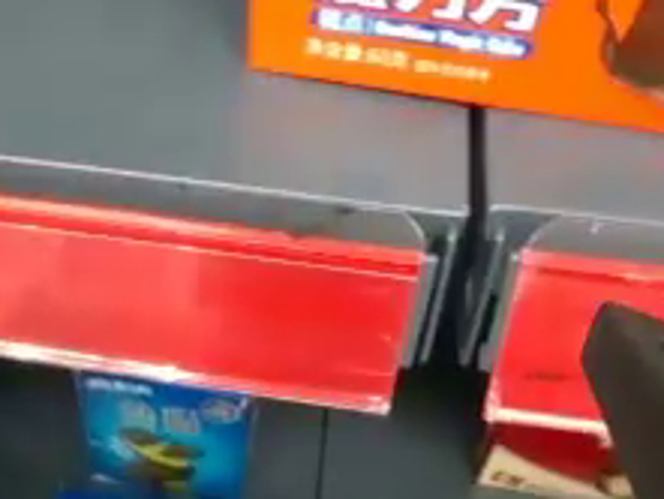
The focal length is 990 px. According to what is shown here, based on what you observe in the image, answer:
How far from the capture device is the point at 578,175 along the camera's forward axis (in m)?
0.240

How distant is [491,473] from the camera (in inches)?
24.87

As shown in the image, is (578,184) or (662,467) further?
(578,184)

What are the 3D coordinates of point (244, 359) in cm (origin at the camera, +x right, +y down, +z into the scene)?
(-2.2, 2.8, 24.5)

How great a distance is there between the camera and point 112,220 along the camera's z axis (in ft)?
0.744

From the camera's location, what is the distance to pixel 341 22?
240 mm

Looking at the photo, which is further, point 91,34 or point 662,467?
point 91,34

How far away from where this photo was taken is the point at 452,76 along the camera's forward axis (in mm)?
247

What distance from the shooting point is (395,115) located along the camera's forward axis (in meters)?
0.249

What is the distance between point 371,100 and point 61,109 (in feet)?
0.250

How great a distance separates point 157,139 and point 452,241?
2.86 inches

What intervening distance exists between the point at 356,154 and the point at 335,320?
39 mm

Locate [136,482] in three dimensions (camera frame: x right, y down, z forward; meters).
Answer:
(-0.120, 0.143, 0.583)

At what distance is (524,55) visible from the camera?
0.240m

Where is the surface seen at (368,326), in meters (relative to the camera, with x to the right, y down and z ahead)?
(0.008, 0.019, 0.238)

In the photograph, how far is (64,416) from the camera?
61.9cm

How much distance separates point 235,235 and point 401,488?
1.419 feet

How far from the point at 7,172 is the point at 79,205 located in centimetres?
1.9

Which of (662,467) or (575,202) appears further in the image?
(575,202)

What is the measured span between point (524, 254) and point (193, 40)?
3.97 inches

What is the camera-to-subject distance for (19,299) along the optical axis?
238 millimetres
